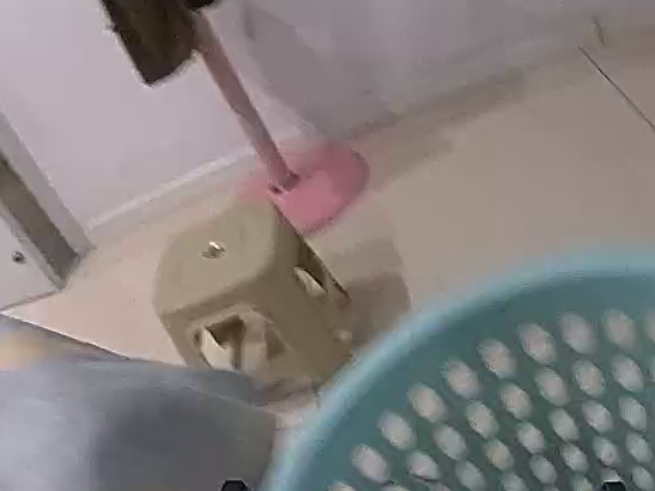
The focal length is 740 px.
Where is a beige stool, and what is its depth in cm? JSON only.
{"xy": [238, 284], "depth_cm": 110.9}
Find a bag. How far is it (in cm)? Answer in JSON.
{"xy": [145, 7], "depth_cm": 126.1}
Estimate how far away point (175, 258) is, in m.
1.230
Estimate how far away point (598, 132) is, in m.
1.531
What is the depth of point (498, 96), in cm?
176.3
